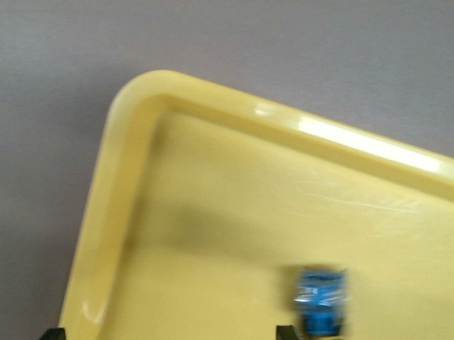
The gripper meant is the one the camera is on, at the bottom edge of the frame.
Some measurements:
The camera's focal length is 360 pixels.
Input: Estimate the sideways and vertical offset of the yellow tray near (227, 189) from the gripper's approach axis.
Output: 1.3 inches right, then 2.3 inches up
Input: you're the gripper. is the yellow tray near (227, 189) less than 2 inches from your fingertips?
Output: no
